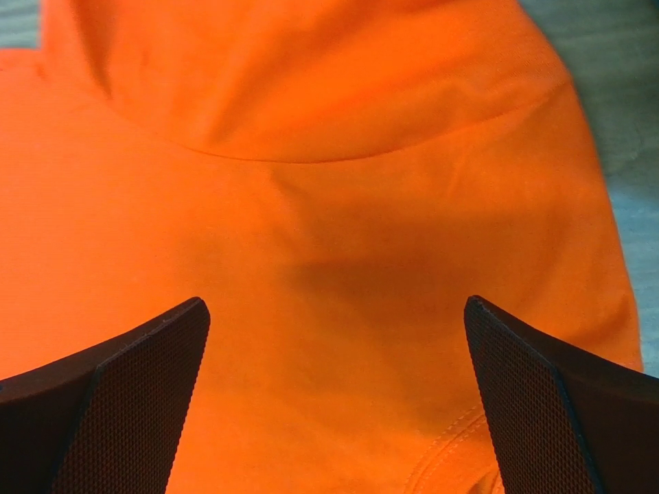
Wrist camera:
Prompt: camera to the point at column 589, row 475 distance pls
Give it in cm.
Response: about 7.1 cm

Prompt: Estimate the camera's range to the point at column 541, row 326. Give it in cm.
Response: about 17.9 cm

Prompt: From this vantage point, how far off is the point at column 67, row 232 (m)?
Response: about 0.221 m

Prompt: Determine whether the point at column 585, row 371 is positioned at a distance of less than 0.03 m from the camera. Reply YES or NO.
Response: NO

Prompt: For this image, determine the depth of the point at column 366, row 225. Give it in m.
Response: about 0.189 m

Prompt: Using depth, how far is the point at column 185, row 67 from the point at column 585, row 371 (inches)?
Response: about 7.3 in

